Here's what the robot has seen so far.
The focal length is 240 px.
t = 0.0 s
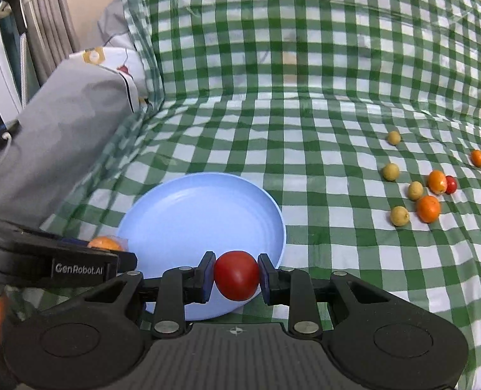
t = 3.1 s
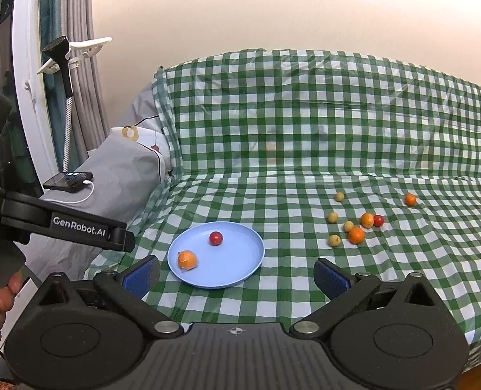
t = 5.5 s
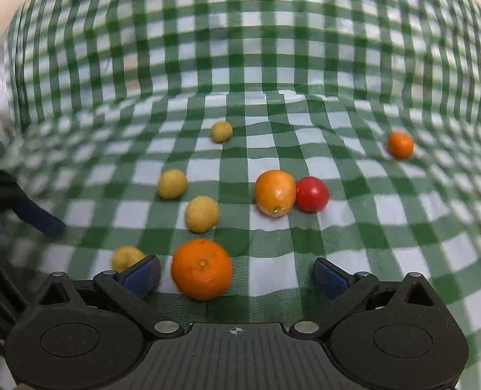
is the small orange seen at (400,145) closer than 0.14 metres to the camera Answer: Nope
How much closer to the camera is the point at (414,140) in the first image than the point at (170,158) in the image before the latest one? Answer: 0.420 metres
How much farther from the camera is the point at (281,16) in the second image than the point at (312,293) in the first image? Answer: 0.659 metres
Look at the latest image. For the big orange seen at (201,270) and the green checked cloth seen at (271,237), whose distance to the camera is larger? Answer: The green checked cloth
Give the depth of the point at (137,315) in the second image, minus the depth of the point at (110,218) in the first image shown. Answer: -0.242 metres
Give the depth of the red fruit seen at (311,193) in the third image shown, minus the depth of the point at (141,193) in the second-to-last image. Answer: -0.452 metres
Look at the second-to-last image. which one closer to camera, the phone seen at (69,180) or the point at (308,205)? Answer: The phone seen at (69,180)
